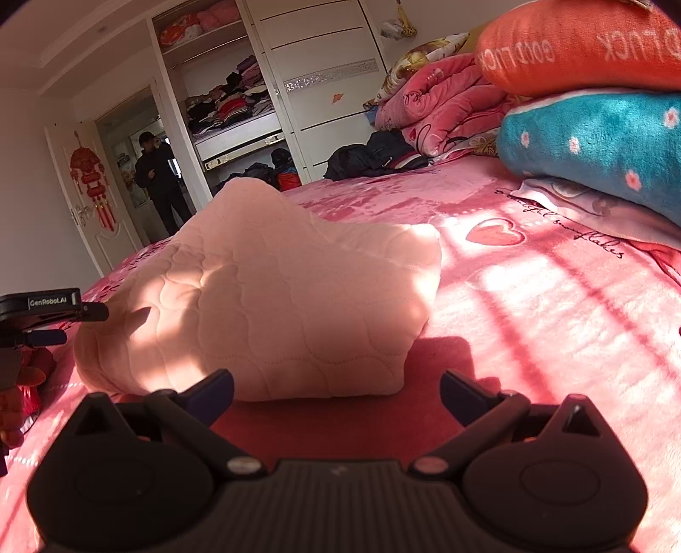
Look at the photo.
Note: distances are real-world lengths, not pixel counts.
What is the Euclidean distance between the point at (403, 58) and the point at (93, 439)?
Answer:
~1.229 m
At what distance from the camera does the point at (138, 345) appear?
Answer:
~0.242 m
For this image, determine the depth of the point at (93, 439).
Answer:
~0.051 m
I'm trying to figure out how much farther back the point at (436, 205) is than the point at (447, 363). Any idea?
Answer:
~0.276 m
Compared to the point at (403, 58), how much farther from the lens is the point at (86, 217)?
Answer:
~1.010 m
From this vantage point, how far off is the point at (363, 78)?
Answer:
~1.920 m
